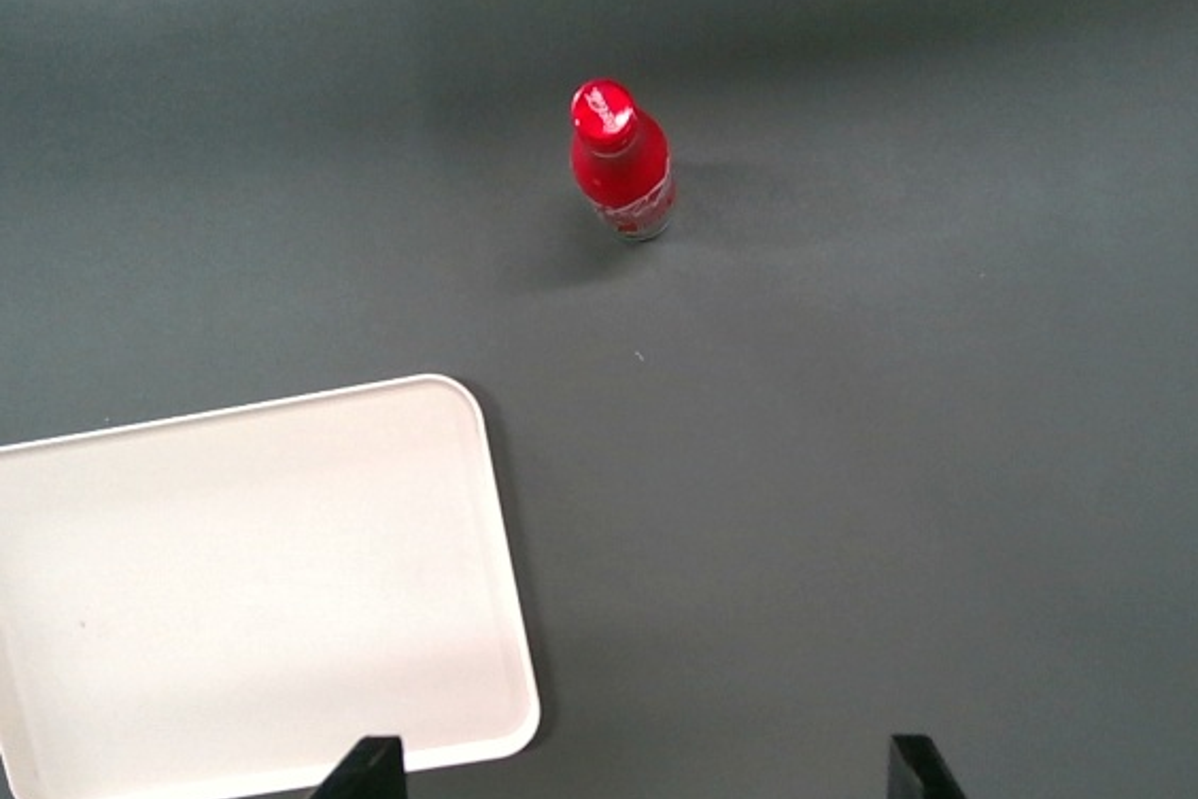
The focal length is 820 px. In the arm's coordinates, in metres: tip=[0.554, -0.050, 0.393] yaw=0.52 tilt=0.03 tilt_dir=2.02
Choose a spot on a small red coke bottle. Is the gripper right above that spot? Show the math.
Small red coke bottle: at (621, 149)
Spot straight below the gripper: (677, 490)
Offset right in the image ≈ -0.019 m
Offset up in the image ≈ 0.179 m
Image right, in the arm's axes = (cos(yaw), sin(yaw)) = (cos(0.52), sin(0.52)) = (0.868, 0.497)
Image up, in the arm's axes = (-sin(yaw), cos(yaw)) = (-0.497, 0.868)
Move = offset right * image right + offset up * image up = -0.019 * (0.868, 0.497) + 0.179 * (-0.497, 0.868) = (-0.105, 0.146) m
Target = tip + move = (0.554, -0.050) + (-0.105, 0.146) = (0.449, 0.096) m
Length of the move = sqrt((-0.105)^2 + 0.146^2) = 0.180 m
Lined up (within 0.02 m)? 0.180 >= 0.02, so no
